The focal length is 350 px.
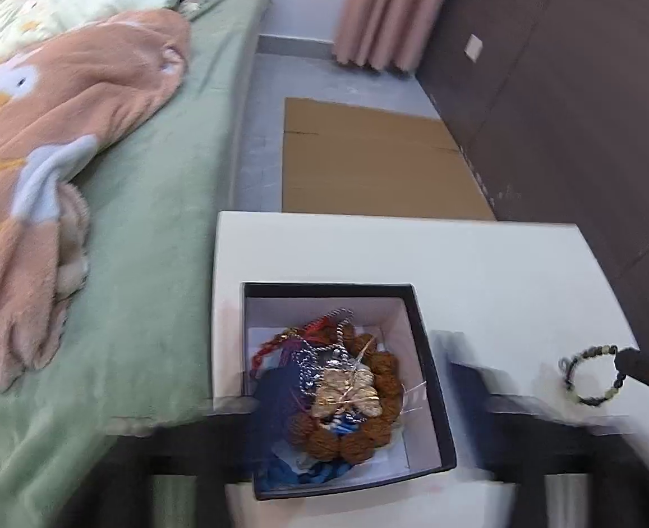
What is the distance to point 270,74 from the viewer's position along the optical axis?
1.361m

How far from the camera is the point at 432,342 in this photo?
10.22 inches

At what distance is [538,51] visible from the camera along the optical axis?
0.768m

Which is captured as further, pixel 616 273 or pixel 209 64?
pixel 616 273

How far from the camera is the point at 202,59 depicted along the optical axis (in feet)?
1.542

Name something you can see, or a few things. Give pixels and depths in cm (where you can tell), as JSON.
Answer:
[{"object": "black jewelry box", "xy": [413, 418], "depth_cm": 20.0}, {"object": "pink blanket", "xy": [19, 163]}, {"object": "green sheet", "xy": [154, 231], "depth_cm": 27.6}, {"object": "thin wire bangle", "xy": [349, 392]}, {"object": "dark wall", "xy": [622, 90], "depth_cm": 51.4}, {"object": "white table", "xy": [509, 264], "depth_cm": 32.2}]

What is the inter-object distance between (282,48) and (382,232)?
1.577 m

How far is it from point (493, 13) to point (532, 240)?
1166 mm

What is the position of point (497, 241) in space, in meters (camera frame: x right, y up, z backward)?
(0.185, 0.023, -0.337)

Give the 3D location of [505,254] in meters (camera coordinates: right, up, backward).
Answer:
(0.190, 0.010, -0.330)

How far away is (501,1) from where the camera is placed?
0.881 meters

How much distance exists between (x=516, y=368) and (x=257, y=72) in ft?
4.991

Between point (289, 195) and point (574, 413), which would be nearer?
point (574, 413)

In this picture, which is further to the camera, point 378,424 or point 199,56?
point 199,56

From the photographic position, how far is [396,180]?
1076mm

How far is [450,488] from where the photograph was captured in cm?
19.2

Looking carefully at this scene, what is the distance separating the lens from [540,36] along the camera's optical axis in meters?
0.745

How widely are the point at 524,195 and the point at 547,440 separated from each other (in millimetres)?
1051
